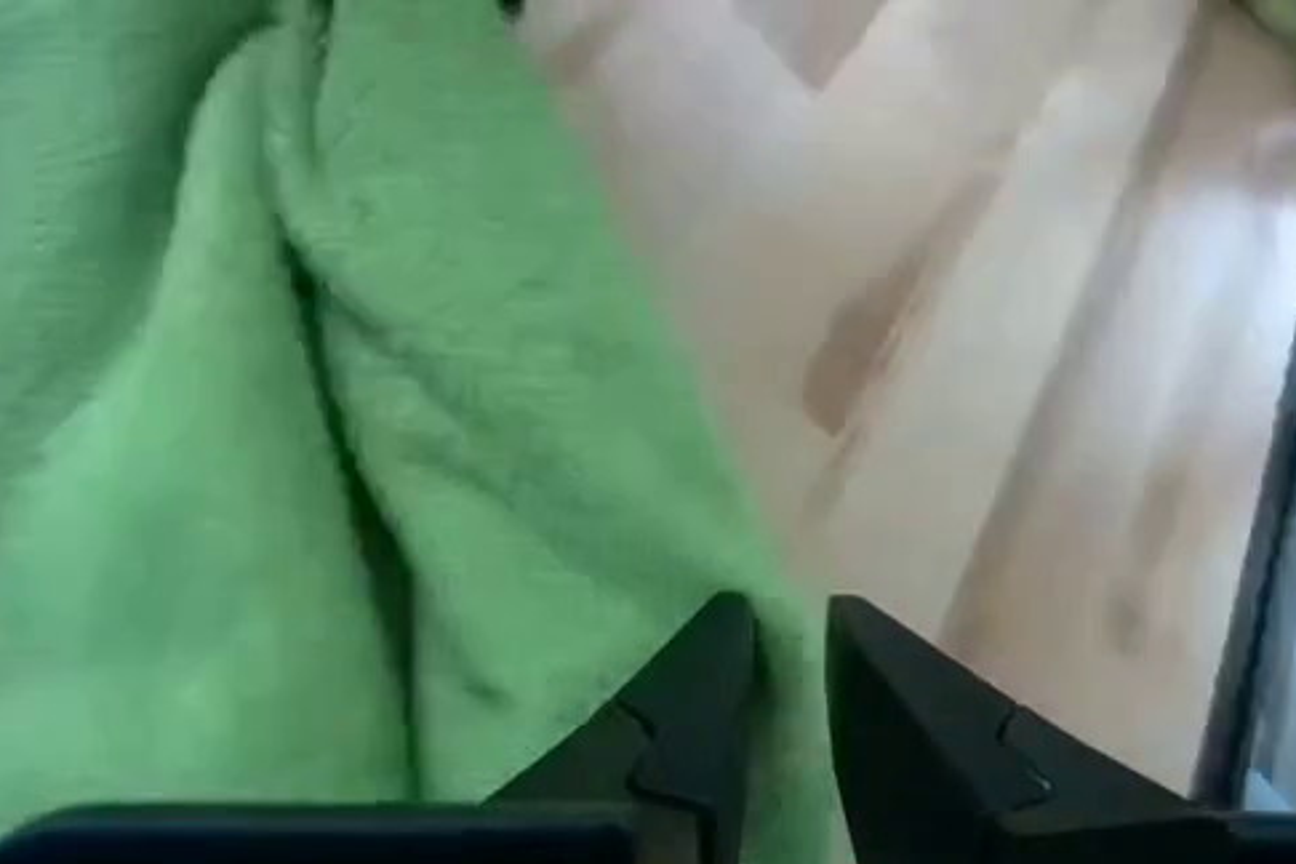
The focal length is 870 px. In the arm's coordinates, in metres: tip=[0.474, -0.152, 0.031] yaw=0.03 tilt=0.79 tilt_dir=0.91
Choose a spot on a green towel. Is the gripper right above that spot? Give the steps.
Green towel: at (246, 265)
Going straight down, the gripper lands at: (664, 650)
Offset right in the picture ≈ -0.065 m
Offset up in the picture ≈ 0.054 m
Picture right, in the arm's axes = (cos(yaw), sin(yaw)) = (cos(0.03), sin(0.03)) = (1.000, 0.030)
Picture up, in the arm's axes = (-sin(yaw), cos(yaw)) = (-0.030, 1.000)
Move = offset right × picture right + offset up × picture up = -0.065 × (1.000, 0.030) + 0.054 × (-0.030, 1.000) = (-0.067, 0.052) m
Target = tip + move = (0.474, -0.152) + (-0.067, 0.052) = (0.407, -0.100) m
Length of the move = √((-0.067)² + 0.052²) = 0.085 m
Lined up (within 0.02 m)? 0.085 ≥ 0.02, so no
